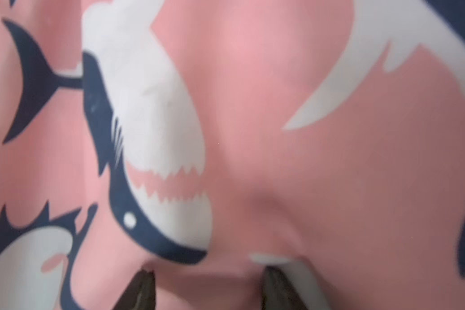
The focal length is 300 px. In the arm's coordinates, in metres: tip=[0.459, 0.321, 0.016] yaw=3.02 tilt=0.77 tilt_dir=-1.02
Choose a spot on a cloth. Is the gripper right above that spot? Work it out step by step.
Cloth: pixel (289, 58)
Going straight down, the gripper lands at: (209, 283)
Error right in the image: about 0.028 m
Error up in the image: about 0.065 m
Image right, in the arm's axes = (cos(yaw), sin(yaw)) = (cos(3.02), sin(3.02)) = (-0.993, 0.121)
Image up, in the arm's axes = (-sin(yaw), cos(yaw)) = (-0.121, -0.993)
Move = error right * image right + error up * image up = 0.028 * (-0.993, 0.121) + 0.065 * (-0.121, -0.993) = (-0.036, -0.061) m
Target = tip + move = (0.459, 0.321) + (-0.036, -0.061) = (0.423, 0.260) m
Length of the move = sqrt((-0.036)^2 + (-0.061)^2) = 0.071 m
Lined up (within 0.02 m)? 0.071 >= 0.02, so no
